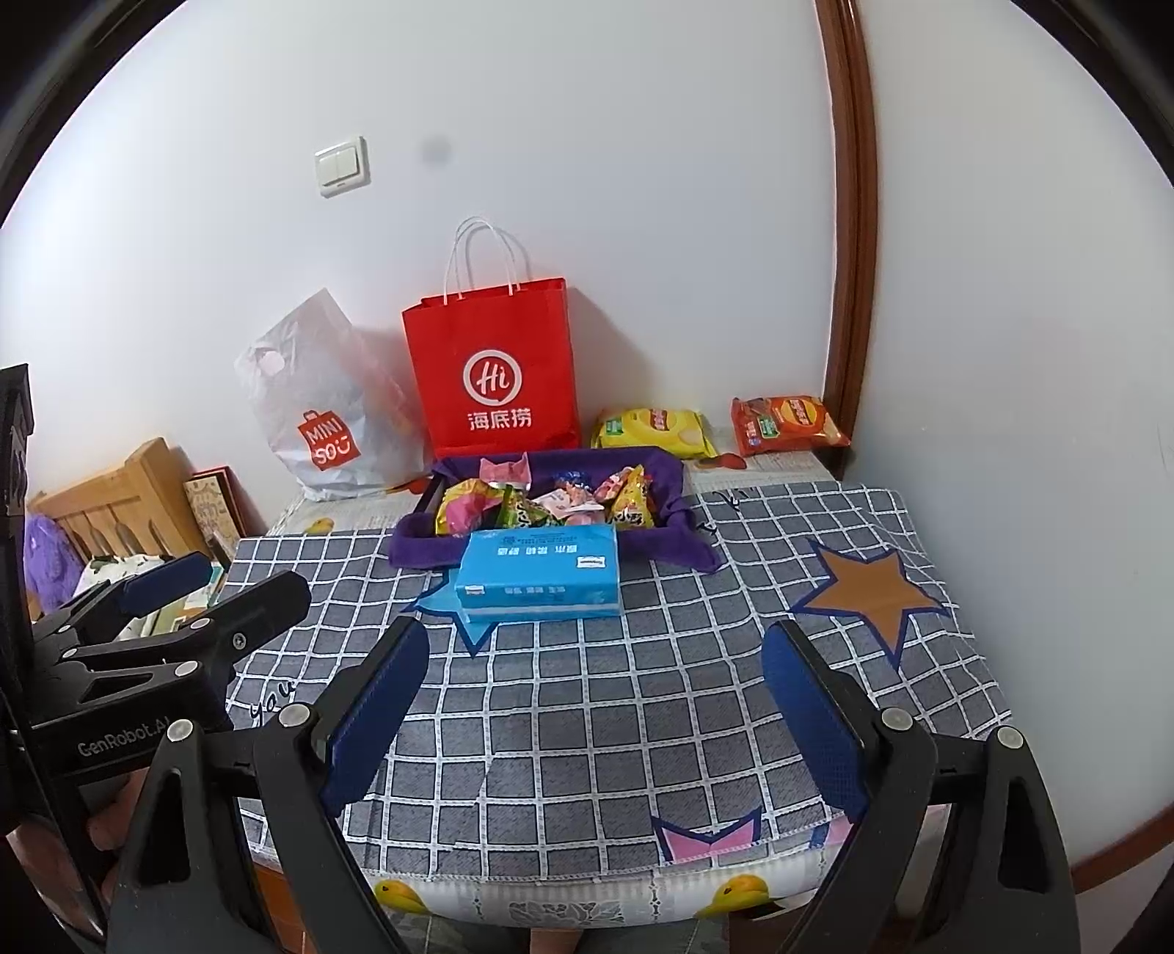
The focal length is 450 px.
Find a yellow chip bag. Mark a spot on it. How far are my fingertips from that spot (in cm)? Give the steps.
Where the fingertips would meet: pixel (600, 624), depth ≈ 12.9 cm
Yellow chip bag: pixel (654, 428), depth ≈ 69.3 cm
Forward = object depth - fingertip depth = 69.3 - 12.9 = 56.4 cm
Right of the fingertips ≈ 8.8 cm
Down from the fingertips ≈ -14.6 cm
Distance = √(forward² + right² + down²) = √(56.4² + 8.8² + (-14.6)²) = 58.9 cm
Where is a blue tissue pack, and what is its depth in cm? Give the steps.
Pixel: (540, 584)
Edges: (456, 577), (618, 570)
Span in the image = √((618 - 456)² + (577 - 570)²) = 162 px
Real span ≈ 15.4 cm
Distance from the camera = focal length · real span / span in the image = 450 · 15.4 / 162 = 42.8 cm
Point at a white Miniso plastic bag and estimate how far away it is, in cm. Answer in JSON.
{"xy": [331, 412], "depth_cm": 56.8}
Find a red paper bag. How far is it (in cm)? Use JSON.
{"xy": [496, 368], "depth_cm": 60.1}
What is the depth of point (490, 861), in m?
0.237
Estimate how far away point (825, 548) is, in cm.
48.6
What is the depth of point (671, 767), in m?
0.299
